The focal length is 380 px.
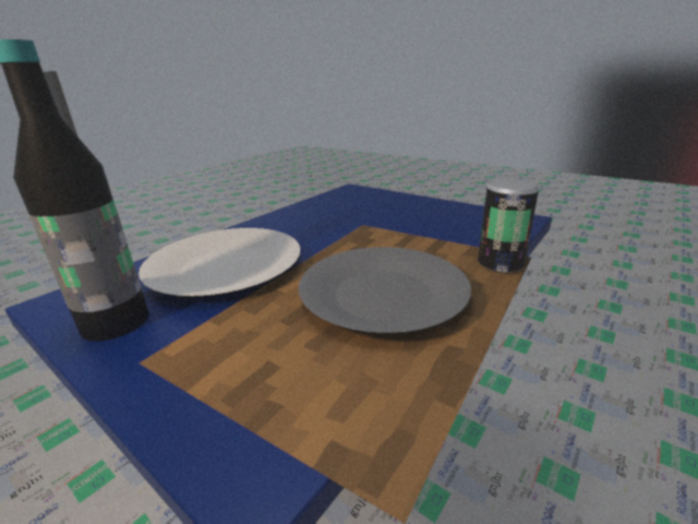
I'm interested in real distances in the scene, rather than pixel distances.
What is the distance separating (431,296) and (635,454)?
1.14 metres

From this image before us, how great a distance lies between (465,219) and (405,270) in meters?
0.26

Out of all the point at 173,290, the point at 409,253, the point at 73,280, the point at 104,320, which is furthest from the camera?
the point at 409,253

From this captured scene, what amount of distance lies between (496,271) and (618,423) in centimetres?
110.9

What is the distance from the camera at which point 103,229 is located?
0.40m

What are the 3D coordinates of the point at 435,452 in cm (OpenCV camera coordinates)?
(6.7, 14.7, 29.4)

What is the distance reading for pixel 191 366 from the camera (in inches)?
15.47

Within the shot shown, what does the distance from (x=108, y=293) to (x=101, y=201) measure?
100 millimetres

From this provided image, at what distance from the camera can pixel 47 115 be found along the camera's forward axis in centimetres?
35.8

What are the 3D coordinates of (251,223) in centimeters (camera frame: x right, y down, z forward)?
(-19.8, -7.9, 77.5)

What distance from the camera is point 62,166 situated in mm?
362

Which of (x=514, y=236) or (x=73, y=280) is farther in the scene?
(x=514, y=236)

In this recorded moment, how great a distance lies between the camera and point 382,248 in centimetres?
58.9

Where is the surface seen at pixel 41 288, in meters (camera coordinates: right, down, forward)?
(-1.790, 0.156, 2.226)

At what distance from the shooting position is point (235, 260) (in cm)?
61.0

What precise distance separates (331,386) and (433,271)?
0.24m

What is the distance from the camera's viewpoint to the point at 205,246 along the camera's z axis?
25.63 inches

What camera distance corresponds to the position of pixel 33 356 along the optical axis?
167.0 cm

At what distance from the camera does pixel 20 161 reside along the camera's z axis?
1.170ft

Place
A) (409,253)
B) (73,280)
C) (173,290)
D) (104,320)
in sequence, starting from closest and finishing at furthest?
(73,280)
(104,320)
(173,290)
(409,253)

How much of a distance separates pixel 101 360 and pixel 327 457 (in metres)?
0.28

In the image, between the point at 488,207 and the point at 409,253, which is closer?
the point at 488,207
